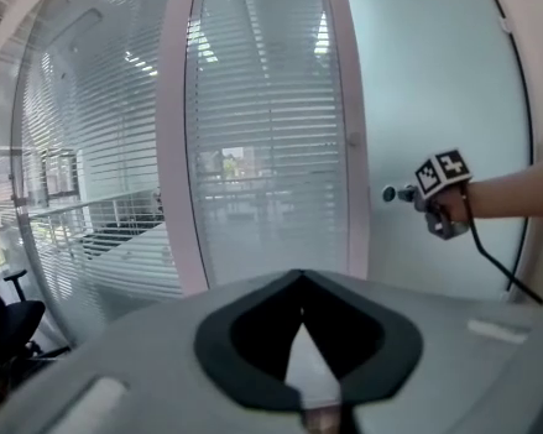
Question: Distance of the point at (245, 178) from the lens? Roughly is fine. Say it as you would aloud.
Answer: Forty-one centimetres

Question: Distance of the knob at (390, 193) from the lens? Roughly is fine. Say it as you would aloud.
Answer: Forty centimetres

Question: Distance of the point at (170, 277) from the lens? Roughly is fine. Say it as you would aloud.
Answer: Fifty centimetres

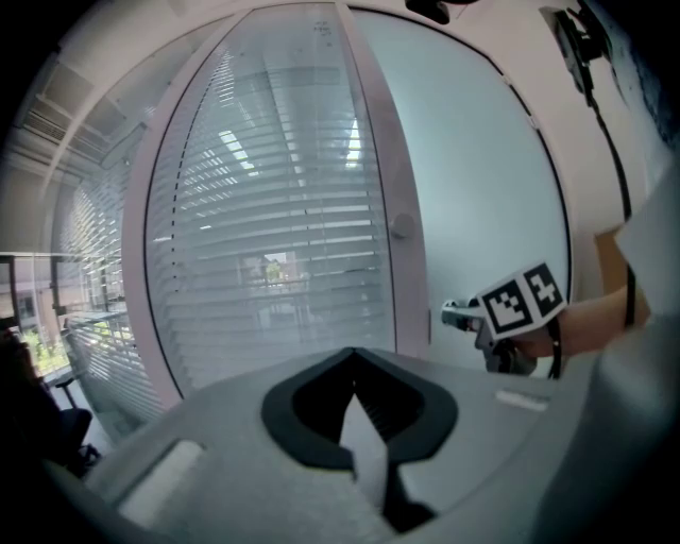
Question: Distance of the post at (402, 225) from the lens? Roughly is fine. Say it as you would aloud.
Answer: Twenty centimetres

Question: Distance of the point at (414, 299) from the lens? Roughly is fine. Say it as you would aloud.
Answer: Twenty centimetres

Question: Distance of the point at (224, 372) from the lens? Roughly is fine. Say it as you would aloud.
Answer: Eighteen centimetres

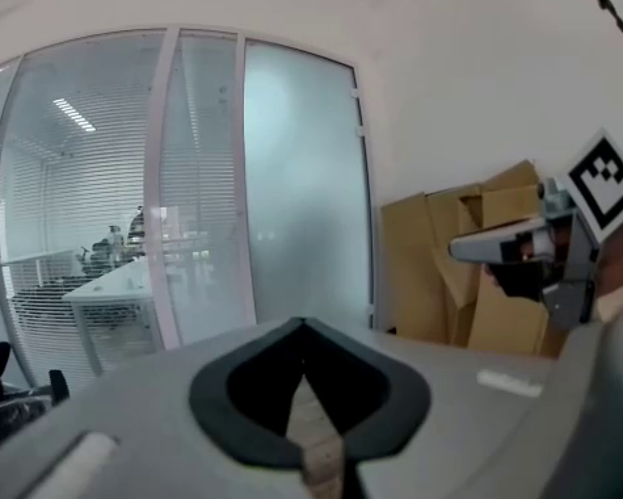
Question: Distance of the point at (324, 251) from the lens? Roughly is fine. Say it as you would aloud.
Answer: One hundred nineteen centimetres

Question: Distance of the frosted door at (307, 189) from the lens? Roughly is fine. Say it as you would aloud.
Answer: One hundred nine centimetres

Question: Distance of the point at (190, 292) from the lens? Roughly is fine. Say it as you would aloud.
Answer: Eighty-five centimetres

